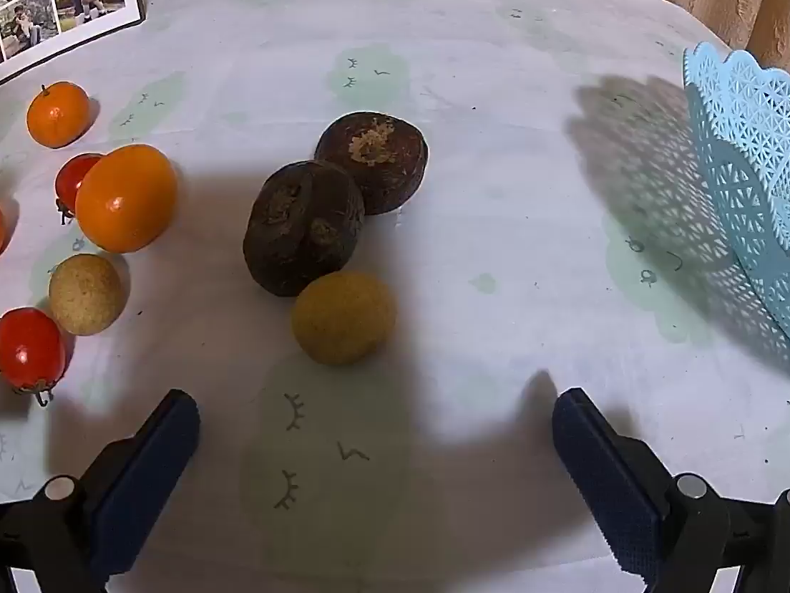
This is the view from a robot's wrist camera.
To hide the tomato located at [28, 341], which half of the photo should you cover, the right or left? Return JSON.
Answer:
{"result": "left"}
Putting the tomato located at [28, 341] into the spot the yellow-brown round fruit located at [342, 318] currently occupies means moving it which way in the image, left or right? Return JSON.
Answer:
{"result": "right"}
